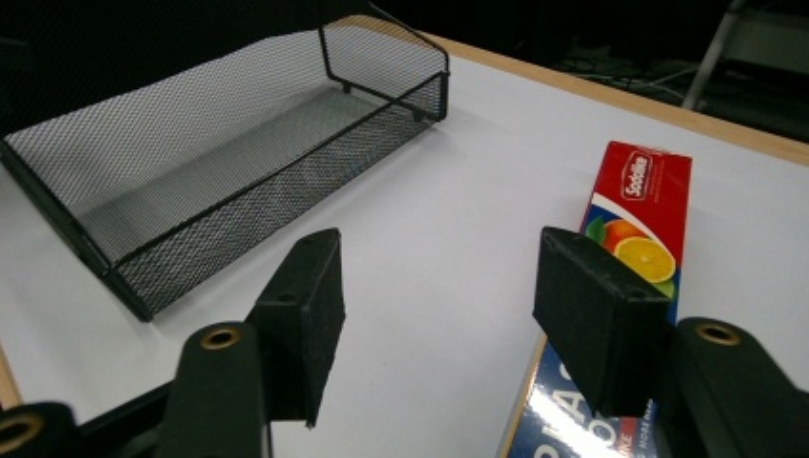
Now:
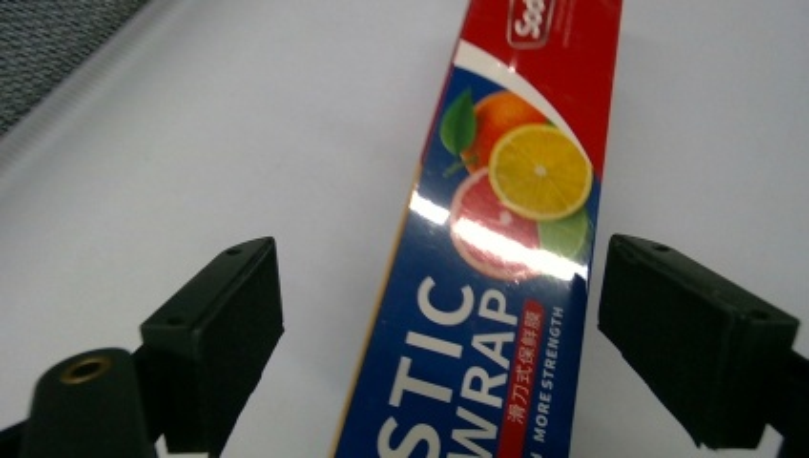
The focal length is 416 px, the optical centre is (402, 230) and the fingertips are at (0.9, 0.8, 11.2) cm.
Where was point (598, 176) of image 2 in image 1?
[678, 265]
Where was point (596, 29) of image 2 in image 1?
[674, 195]
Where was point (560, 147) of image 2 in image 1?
[655, 249]
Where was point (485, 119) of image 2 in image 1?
[611, 231]
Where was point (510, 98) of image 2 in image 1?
[624, 222]
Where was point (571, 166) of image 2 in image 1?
[662, 259]
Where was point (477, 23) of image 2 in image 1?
[604, 185]
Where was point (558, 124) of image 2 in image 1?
[653, 238]
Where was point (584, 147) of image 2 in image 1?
[669, 250]
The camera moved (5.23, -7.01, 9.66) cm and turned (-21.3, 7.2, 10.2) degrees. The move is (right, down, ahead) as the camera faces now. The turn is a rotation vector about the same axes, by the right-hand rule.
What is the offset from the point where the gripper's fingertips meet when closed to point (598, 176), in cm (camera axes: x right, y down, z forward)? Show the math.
Match in image 1: (678, 265)
Lens distortion: small
Corrected for the turn = (678, 265) rotated by (21.3, -7.2, -10.2) degrees = (610, 65)
Shift in y = 65 - 176 = -111 px
Pixels from centre = 65 - 230 = -165 px
Depth = (focal length × move down - pixels from centre × move ahead) / shift = (416 × (-7.01) - (-165) × 9.66) / (-111) = (-2916.16 - (-1593.9)) / (-111) = -1322.26 / (-111) = 11.9 cm
Right of the camera = (x - centre x) × depth / focal length = (598 - 402) × 11.9 / 416 = 5.6 cm
Down from the camera = (y - centre y) × depth / focal length = (176 - 230) × 11.9 / 416 = -1.5 cm
Offset = (right, down, depth) - fingertips = (5.6, -1.5, 11.9) - (0.9, 0.8, 11.2) = (4.7, -2.3, 0.7) cm
Would closing now pinch that exact spot? no
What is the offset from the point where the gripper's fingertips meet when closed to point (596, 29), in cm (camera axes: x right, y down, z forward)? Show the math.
Match in image 1: (674, 195)
Lens distortion: small
Corrected for the turn = (674, 195) rotated by (21.3, -7.2, -10.2) degrees = (608, -12)
Shift in y = -12 - 29 = -41 px
Pixels from centre = -12 - 230 = -242 px
Depth = (focal length × move down - pixels from centre × move ahead) / shift = (416 × (-7.01) - (-242) × 9.66) / (-41) = (-2916.16 - (-2337.72)) / (-41) = -578.44 / (-41) = 14.1 cm
Right of the camera = (x - centre x) × depth / focal length = (596 - 402) × 14.1 / 416 = 6.6 cm
Down from the camera = (y - centre y) × depth / focal length = (29 - 230) × 14.1 / 416 = -6.8 cm
Offset = (right, down, depth) - fingertips = (6.6, -6.8, 14.1) - (0.9, 0.8, 11.2) = (5.7, -7.6, 2.9) cm
Would closing now pinch that exact spot? no
